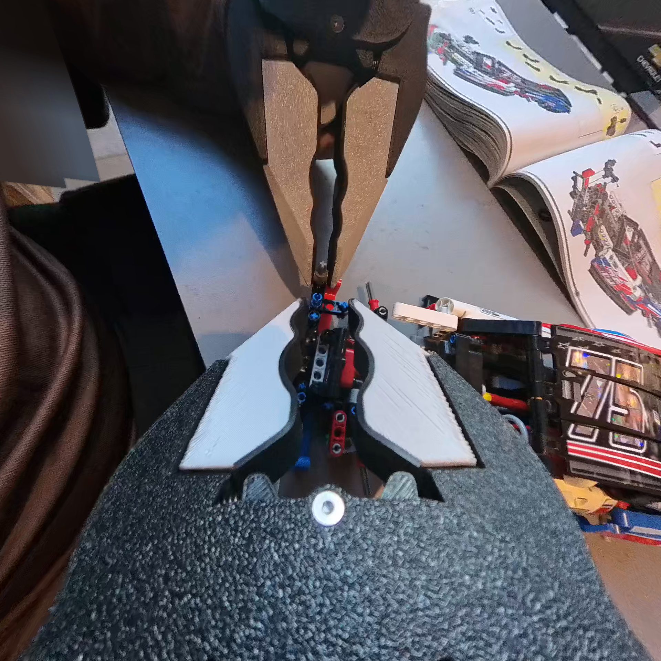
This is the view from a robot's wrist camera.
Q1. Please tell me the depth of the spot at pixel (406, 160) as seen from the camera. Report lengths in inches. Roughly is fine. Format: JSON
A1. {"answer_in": 10}

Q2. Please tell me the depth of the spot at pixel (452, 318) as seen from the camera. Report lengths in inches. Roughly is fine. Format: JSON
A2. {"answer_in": 6}

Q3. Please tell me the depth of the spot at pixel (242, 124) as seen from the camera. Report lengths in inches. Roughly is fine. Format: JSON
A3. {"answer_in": 9}

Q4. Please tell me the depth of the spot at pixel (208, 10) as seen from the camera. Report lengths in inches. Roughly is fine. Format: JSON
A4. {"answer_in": 7}

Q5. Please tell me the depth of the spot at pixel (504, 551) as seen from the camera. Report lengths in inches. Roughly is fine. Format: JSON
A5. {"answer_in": 2}

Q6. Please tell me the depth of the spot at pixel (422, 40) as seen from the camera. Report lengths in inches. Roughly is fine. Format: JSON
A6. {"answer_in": 5}

